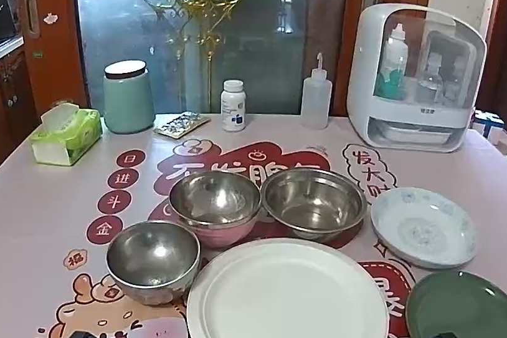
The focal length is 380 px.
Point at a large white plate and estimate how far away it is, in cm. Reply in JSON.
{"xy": [287, 320], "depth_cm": 43.2}
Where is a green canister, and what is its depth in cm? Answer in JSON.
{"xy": [128, 106], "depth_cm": 73.2}
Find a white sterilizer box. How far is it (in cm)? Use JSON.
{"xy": [418, 58], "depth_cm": 67.1}
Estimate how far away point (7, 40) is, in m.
1.65
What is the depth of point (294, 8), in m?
0.74
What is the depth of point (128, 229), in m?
0.45
